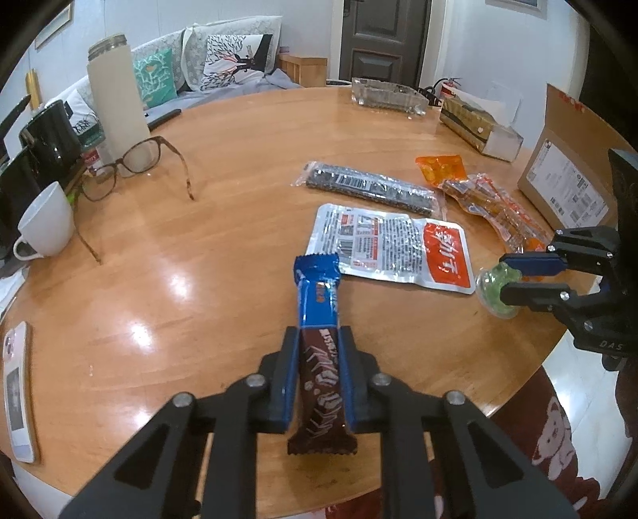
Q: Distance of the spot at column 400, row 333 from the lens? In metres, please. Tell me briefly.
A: Maybe 0.14 m.
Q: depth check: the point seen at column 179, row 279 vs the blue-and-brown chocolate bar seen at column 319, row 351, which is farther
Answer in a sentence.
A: That would be the point seen at column 179, row 279.
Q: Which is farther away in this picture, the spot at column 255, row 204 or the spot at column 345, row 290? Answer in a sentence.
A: The spot at column 255, row 204, it's more distant.
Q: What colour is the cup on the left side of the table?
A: White.
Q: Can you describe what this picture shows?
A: A black gripper reaches over a round wooden table holding packaged snacks, eyeglasses, a cup, boxes and a remote control, with cushions and a door in the background.
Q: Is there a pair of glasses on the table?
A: Yes, on the left side.
